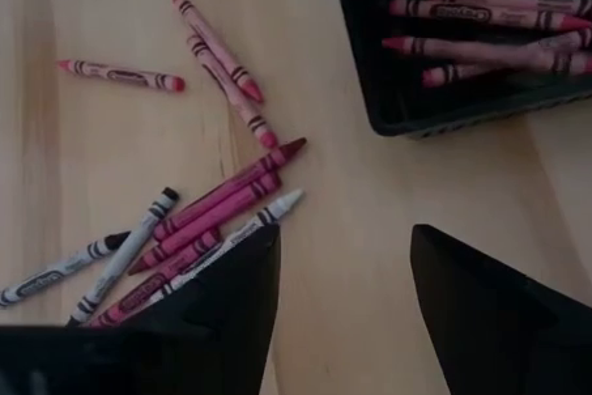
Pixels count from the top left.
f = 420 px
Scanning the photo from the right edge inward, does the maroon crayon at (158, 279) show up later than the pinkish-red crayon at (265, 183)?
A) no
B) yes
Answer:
B
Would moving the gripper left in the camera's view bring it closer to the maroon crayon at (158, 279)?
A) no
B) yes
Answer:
B
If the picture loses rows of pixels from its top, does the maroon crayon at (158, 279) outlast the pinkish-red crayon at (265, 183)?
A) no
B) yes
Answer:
B
